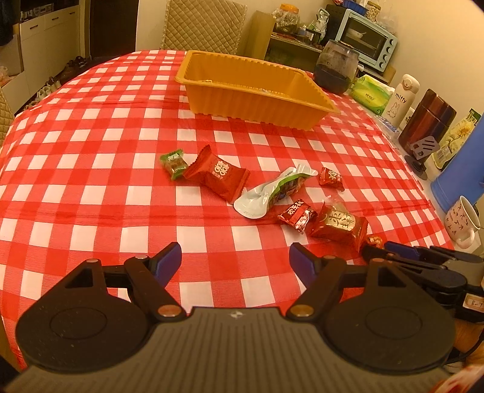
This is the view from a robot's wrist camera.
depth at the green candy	26 centimeters
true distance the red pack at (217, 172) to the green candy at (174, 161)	6 centimeters
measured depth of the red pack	24 centimeters
